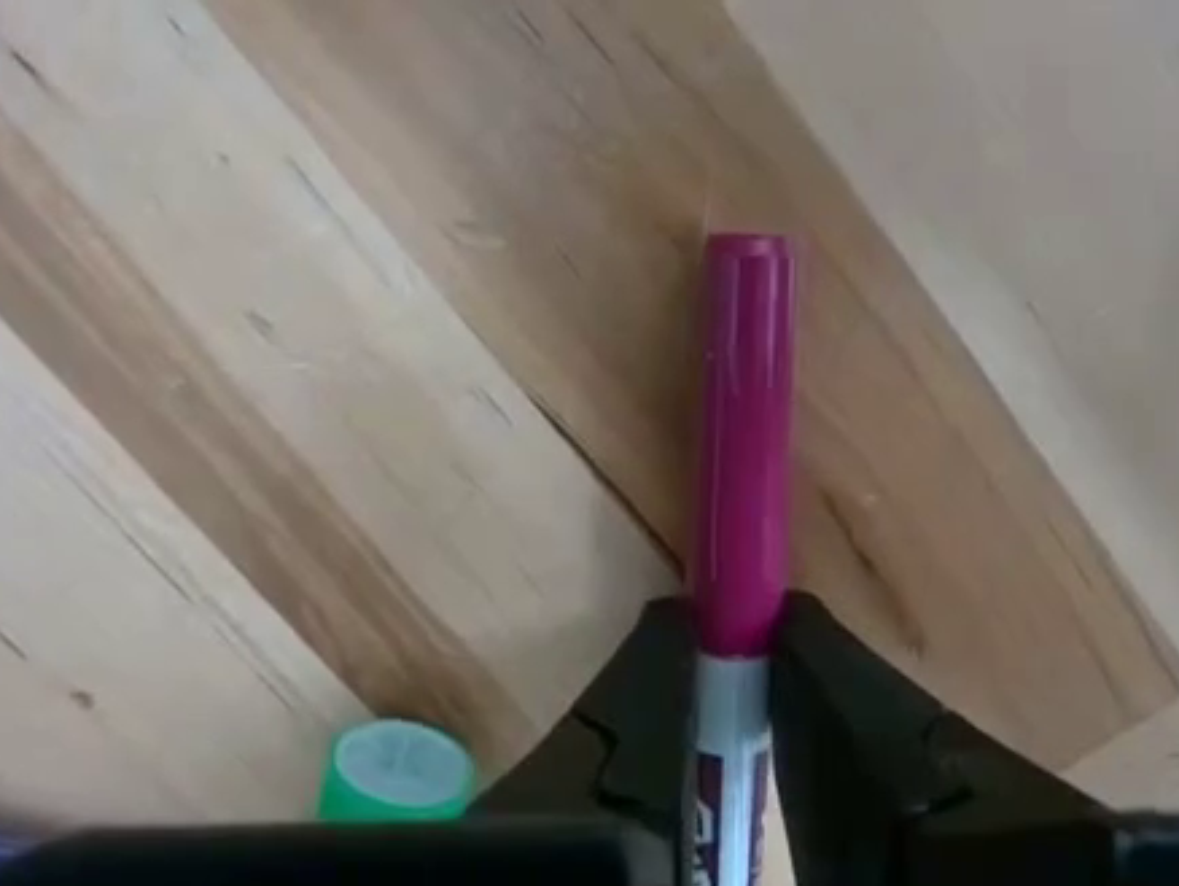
If this photo is mirrored horizontally, which side of the green marker @ (402, 771) will the magenta-capped marker @ (749, 259) be on, left or right?
A) right
B) left
Answer:
B) left
Sweeping your gaze up the frame from its lower edge, which would you notice first, the magenta-capped marker @ (749, 259) or the green marker @ (402, 771)?
A) the magenta-capped marker
B) the green marker
Answer:
B) the green marker
If the image were flipped top to bottom before planning, on which side, left or right, would the green marker @ (402, 771) appear?
A) left
B) right
Answer:
A) left
